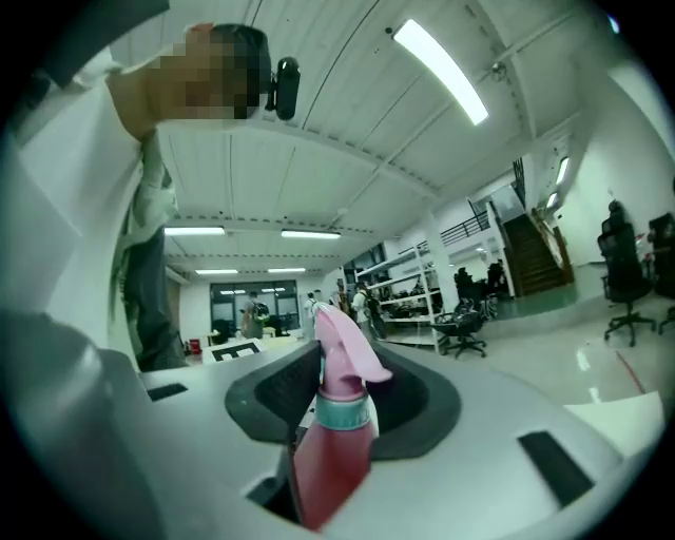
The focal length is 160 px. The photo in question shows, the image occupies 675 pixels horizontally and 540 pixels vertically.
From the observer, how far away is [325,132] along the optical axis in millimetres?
1455

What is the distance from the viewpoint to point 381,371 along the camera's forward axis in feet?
0.23

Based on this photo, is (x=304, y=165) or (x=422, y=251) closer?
(x=304, y=165)

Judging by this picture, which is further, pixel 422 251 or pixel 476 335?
pixel 422 251

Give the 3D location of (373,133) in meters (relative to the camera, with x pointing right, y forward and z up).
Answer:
(0.378, 1.522, 1.535)

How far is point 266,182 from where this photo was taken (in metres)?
1.97

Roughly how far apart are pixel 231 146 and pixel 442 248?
357.1 cm

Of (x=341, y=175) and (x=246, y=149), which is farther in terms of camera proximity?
(x=341, y=175)

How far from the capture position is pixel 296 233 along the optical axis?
110.88 inches

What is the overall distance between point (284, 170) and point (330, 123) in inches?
32.87

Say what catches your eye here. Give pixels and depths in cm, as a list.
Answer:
- teal collar (343, 412): 7.7 cm

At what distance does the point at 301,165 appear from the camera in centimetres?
182.6

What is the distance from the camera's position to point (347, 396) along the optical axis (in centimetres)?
8.2

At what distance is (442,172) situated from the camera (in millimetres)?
2208

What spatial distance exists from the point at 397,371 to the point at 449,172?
3253mm

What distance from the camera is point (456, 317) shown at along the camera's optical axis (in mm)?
1969

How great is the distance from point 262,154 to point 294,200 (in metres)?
0.95

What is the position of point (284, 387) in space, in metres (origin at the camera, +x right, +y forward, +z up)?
(-0.027, 0.064, -0.059)
